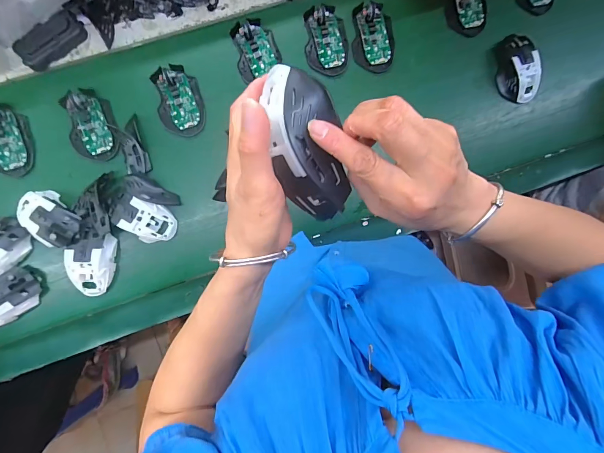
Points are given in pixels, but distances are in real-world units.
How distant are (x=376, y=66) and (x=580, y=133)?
0.41 metres

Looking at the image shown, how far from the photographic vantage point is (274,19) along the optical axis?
579 mm

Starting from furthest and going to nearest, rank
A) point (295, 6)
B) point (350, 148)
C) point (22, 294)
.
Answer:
1. point (295, 6)
2. point (22, 294)
3. point (350, 148)

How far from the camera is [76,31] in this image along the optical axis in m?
0.54

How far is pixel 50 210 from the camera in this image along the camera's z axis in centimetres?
51.1

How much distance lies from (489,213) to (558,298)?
0.255 ft

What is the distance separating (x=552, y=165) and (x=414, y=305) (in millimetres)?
572

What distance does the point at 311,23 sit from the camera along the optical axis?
0.57 meters

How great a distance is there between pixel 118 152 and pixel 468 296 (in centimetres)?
55.1

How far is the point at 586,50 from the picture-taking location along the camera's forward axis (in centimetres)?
62.1

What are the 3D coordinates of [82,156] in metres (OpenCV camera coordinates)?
(-0.358, -0.114, 0.549)

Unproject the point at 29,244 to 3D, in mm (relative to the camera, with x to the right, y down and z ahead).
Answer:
(-436, 29, 538)

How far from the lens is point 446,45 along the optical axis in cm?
60.8

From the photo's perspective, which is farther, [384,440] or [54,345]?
[54,345]

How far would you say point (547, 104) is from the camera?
618 mm

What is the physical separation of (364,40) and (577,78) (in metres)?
0.41

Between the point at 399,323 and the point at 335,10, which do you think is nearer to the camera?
the point at 399,323

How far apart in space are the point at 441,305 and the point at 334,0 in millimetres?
575

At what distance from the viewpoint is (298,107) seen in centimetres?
22.6

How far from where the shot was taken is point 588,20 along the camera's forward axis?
62.3 centimetres

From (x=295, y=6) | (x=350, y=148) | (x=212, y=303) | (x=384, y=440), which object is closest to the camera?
(x=384, y=440)

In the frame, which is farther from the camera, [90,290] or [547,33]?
[547,33]

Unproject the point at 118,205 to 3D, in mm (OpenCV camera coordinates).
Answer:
(-293, -34, 537)
